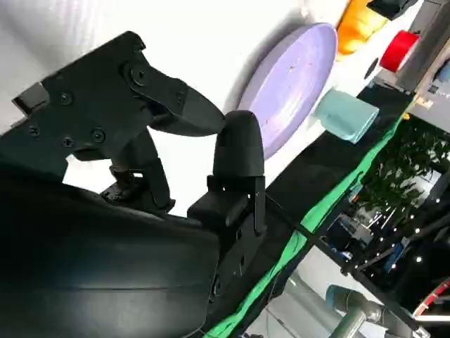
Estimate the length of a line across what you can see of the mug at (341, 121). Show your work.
Actual size ≈ 7.9 cm
Endpoints: (335, 135), (354, 97)
Size in pixels = √((354 - 335)² + (135 - 97)²) = 42 px
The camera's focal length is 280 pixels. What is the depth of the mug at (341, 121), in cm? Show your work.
Distance from the camera = focal length · actual size / size in pixels = 280 · 7.9 / 42 = 52.7 cm
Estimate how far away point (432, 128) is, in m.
3.38
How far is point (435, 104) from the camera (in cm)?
228.2
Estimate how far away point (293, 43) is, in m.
0.27
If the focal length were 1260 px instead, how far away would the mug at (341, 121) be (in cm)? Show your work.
Distance from the camera = focal length · actual size / size in pixels = 1260 · 7.9 / 42 = 237.0 cm
